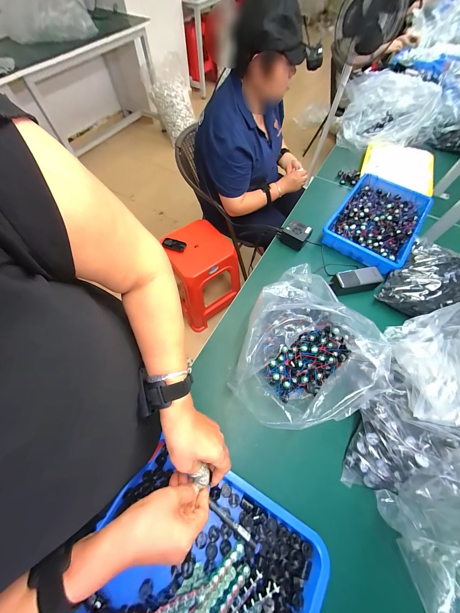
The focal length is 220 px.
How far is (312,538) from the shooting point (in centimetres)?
39.5

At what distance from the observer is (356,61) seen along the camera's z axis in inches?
55.09

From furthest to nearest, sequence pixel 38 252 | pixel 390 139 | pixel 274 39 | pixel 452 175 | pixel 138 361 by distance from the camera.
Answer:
pixel 390 139 > pixel 452 175 > pixel 274 39 > pixel 138 361 > pixel 38 252

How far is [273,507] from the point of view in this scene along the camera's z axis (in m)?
0.420

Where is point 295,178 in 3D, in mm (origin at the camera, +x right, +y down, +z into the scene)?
(282, -552, 965)

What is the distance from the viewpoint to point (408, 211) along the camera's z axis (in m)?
0.758

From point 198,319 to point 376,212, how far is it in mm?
959

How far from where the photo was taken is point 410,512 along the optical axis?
316mm

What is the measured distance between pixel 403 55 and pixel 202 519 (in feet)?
9.169

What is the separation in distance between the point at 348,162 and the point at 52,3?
2203 mm

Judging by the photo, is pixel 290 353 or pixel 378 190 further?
pixel 378 190

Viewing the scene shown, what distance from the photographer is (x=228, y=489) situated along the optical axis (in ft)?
1.457

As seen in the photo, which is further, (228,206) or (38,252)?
(228,206)

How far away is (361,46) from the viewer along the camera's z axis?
4.234 feet

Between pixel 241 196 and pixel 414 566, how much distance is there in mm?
1113

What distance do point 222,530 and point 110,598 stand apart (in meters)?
0.203

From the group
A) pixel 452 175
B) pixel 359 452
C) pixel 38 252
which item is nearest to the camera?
pixel 38 252

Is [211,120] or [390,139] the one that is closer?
[211,120]

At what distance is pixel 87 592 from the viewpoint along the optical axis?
0.737 feet

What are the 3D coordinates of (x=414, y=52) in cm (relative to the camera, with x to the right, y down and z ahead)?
(135.2, -186.1, 164.0)

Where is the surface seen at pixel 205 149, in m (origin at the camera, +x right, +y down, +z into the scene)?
(-0.098, -0.619, 0.882)

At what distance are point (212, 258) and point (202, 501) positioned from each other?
90.6 centimetres

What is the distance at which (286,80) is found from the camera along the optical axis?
767 millimetres
